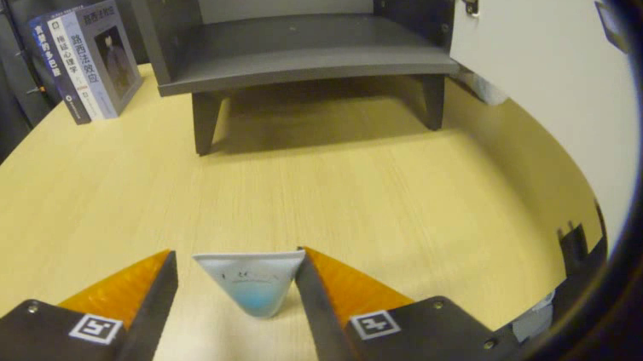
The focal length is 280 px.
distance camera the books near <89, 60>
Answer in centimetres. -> About 28.2 cm.
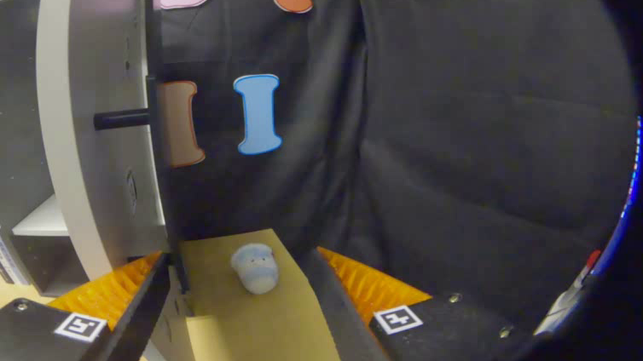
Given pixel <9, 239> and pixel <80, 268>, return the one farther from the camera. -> Pixel <80, 268>, I'd say.
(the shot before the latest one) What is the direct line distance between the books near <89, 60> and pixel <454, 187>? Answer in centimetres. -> Somewhere around 55.6 cm.
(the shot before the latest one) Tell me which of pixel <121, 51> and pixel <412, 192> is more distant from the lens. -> Pixel <121, 51>, I'd say.
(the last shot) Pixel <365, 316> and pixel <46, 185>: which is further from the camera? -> Pixel <46, 185>, I'd say.
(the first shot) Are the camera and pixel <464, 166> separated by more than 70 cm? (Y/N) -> N
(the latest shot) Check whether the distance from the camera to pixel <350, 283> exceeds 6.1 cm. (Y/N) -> Y
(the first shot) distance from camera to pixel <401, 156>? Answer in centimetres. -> 34.0 cm or so.
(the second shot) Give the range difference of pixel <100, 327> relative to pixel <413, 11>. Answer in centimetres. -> Approximately -60.9 cm.
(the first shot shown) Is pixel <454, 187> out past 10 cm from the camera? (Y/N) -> Y
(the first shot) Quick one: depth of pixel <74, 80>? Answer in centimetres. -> Somewhere near 29.5 cm.
